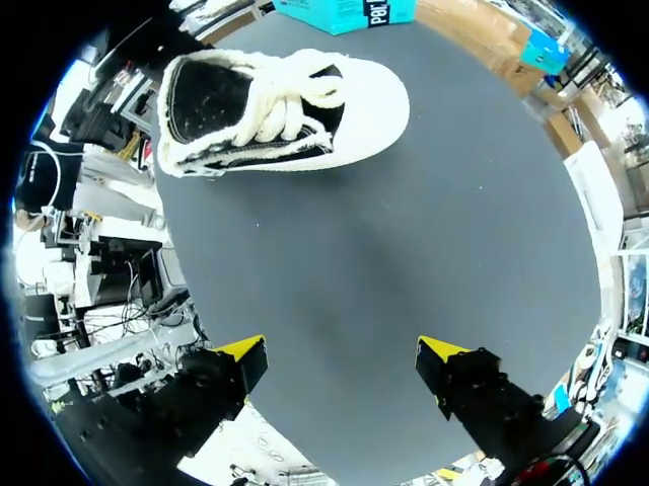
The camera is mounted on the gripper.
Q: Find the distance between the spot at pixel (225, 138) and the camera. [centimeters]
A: Roughly 10.6 cm.
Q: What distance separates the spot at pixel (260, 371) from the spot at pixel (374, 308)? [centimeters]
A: Roughly 16.5 cm.
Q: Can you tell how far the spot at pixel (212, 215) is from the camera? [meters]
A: Roughly 0.259 m.
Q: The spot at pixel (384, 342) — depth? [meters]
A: Roughly 0.232 m.
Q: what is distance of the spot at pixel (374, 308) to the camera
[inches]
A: Roughly 9.2 in.
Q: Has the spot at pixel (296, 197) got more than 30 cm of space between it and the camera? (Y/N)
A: N.
